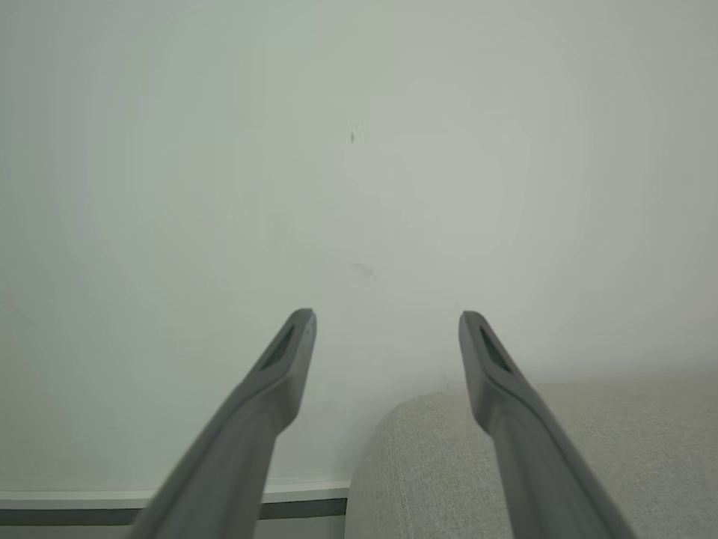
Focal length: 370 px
How far does the surface at column 315, row 180 lie from the point of view of this shot, in inches? Reply in plain English. From the viewpoint of this photo, the surface at column 315, row 180 is 17.2 inches away.
How far does the surface at column 38, row 392 lie from the point of view of this shot, in inches? Reply in plain English. From the viewpoint of this photo, the surface at column 38, row 392 is 19.6 inches away.
How far does the surface at column 588, row 311 lie from the point of view of this shot, in inches? Reply in plain English. From the viewpoint of this photo, the surface at column 588, row 311 is 19.9 inches away.
How far does the surface at column 305, row 457 lie from the point of view of this shot, in inches? Reply in plain English. From the viewpoint of this photo, the surface at column 305, row 457 is 22.1 inches away.
How far does the surface at column 319, row 238 lie from the point of view of this shot, in inches? Reply in plain English. From the viewpoint of this photo, the surface at column 319, row 238 is 18.0 inches away.
How far does the surface at column 13, row 203 lie from the point of view of this shot, in inches? Reply in plain English. From the viewpoint of this photo, the surface at column 13, row 203 is 16.8 inches away.
Let me know the depth of the surface at column 477, row 335. I need it in inches. Reply in plain English. The camera sees the surface at column 477, row 335 at a depth of 3.5 inches.
